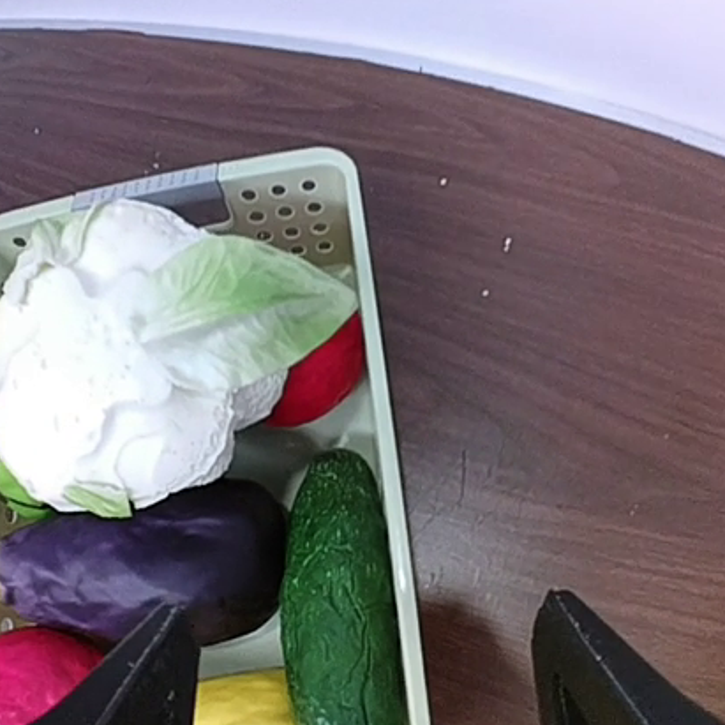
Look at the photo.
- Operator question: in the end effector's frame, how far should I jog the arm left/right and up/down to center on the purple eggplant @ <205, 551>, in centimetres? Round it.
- Left: 6 centimetres, down: 7 centimetres
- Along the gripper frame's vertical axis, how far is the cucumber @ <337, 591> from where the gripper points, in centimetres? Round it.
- Down: 8 centimetres
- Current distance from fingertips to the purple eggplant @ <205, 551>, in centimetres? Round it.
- 13 centimetres
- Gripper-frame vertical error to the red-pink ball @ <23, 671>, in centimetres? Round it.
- Down: 12 centimetres
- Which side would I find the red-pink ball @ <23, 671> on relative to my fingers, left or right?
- Left
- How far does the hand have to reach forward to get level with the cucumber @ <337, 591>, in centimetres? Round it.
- 8 centimetres
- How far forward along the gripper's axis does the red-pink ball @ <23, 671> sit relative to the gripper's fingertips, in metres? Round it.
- 0.05 metres
